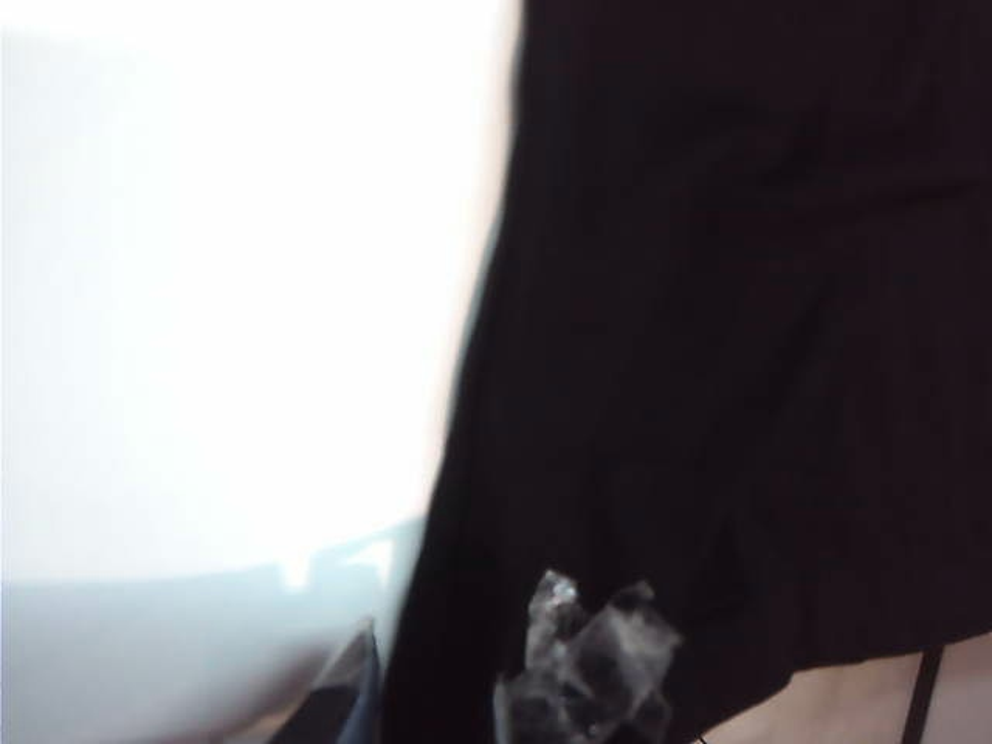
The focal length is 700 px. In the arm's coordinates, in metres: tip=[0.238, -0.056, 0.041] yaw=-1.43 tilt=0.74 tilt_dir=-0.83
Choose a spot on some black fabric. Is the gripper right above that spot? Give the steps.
Black fabric: pixel (724, 391)
Where the gripper would land: (360, 591)
Offset right in the picture: about 0.095 m
Offset up in the picture: about 0.027 m
Picture right, in the arm's axes = (cos(yaw), sin(yaw)) = (cos(-1.43), sin(-1.43)) = (0.140, -0.990)
Picture up, in the arm's axes = (-sin(yaw), cos(yaw)) = (0.990, 0.140)
Move = offset right * picture right + offset up * picture up = 0.095 * (0.140, -0.990) + 0.027 * (0.990, 0.140) = (0.040, -0.090) m
New position = tip + move = (0.238, -0.056) + (0.040, -0.090) = (0.278, -0.146) m
Length of the move = sqrt(0.040^2 + (-0.090)^2) = 0.098 m
Lined up (within 0.02 m)? 0.098 >= 0.02, so no
